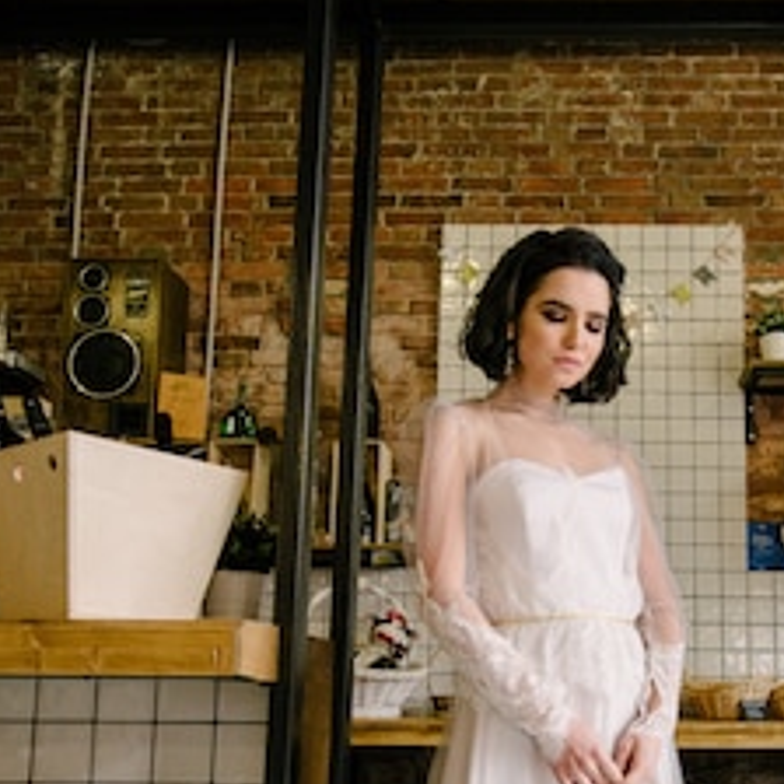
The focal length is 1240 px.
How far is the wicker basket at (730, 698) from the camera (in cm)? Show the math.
Endpoints: (682, 700), (768, 700)
Physical span ≈ 30.5 cm
Span in the image = 768 − 682 = 86 px
Distance from the camera = focal length × physical span / span in the image = 1240 × 30.5 / 86 = 439.8 cm
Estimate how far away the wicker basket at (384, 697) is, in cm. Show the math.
Endpoints: (352, 694), (427, 694)
Physical span ≈ 27.5 cm
Span in the image = 427 − 352 = 75 px
Distance from the camera = focal length × physical span / span in the image = 1240 × 27.5 / 75 = 454.7 cm
